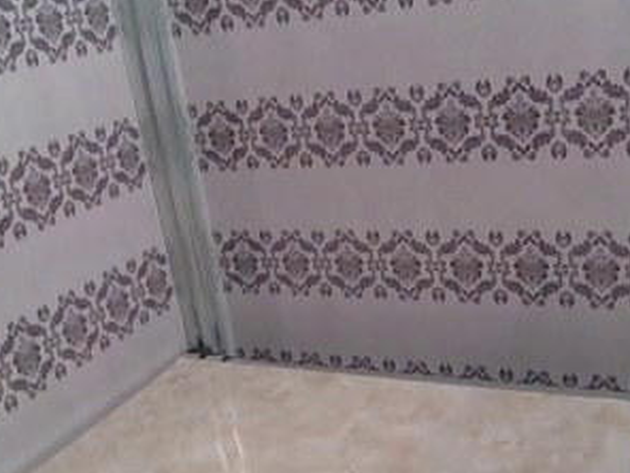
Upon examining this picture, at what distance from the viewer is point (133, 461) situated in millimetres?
660

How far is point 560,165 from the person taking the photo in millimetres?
693

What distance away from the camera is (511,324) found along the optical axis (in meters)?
0.758

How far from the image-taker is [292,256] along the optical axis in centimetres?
85.0

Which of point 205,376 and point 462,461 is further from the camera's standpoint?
point 205,376

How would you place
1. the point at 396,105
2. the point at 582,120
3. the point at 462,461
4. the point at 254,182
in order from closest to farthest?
the point at 462,461 < the point at 582,120 < the point at 396,105 < the point at 254,182

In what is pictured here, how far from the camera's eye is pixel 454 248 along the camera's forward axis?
2.500ft

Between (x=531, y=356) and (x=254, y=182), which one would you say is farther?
(x=254, y=182)

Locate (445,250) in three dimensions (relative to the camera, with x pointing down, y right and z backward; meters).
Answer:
(0.013, 0.120, -0.768)

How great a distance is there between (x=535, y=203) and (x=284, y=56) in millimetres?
265

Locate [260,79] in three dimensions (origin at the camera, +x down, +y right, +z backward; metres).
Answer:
(-0.147, -0.051, -0.801)

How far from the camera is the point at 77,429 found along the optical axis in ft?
2.458

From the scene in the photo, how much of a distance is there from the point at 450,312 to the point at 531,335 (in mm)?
78

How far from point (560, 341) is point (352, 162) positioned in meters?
0.250

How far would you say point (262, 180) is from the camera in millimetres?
836

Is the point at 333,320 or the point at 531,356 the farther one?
the point at 333,320

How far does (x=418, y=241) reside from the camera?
30.62 inches

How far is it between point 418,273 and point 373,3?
247mm

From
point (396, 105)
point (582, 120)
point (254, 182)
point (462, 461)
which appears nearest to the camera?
point (462, 461)

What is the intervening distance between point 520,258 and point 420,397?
154mm

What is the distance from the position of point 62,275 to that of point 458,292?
361mm

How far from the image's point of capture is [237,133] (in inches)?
32.81

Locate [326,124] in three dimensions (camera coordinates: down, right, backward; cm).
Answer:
(-10.3, 1.1, -78.4)
